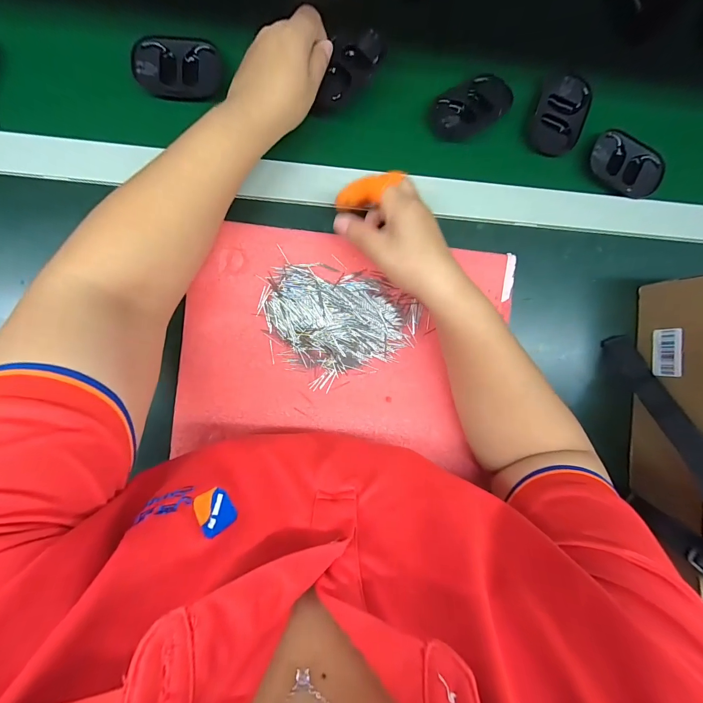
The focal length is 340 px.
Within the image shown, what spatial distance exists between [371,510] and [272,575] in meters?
0.084

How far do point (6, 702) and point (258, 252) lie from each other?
330 mm

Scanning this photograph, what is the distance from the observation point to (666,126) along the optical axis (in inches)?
21.84

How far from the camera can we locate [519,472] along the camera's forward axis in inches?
12.51

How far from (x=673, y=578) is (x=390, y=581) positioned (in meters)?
0.163

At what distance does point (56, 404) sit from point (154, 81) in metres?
0.346

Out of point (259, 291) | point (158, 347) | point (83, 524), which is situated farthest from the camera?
point (259, 291)

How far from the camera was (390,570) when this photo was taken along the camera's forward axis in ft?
0.663

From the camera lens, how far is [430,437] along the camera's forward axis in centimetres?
37.9

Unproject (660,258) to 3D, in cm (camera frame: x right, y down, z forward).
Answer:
(38.0, -11.4, 42.0)

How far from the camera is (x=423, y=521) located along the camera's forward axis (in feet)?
0.731

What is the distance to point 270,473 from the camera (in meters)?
0.242

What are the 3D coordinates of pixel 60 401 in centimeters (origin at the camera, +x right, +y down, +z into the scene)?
(-15.8, 2.7, 18.6)

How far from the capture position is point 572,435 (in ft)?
1.042

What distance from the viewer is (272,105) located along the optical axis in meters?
0.297

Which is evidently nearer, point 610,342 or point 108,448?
point 108,448

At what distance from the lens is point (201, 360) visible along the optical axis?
1.170ft

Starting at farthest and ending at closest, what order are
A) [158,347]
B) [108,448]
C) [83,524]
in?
[158,347]
[108,448]
[83,524]

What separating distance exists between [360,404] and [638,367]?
30.3cm

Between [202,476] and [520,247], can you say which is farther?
[520,247]

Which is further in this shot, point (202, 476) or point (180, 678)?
point (202, 476)

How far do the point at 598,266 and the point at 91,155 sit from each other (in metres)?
0.669

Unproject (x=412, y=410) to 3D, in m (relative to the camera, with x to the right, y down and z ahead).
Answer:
(0.067, 0.065, 0.377)
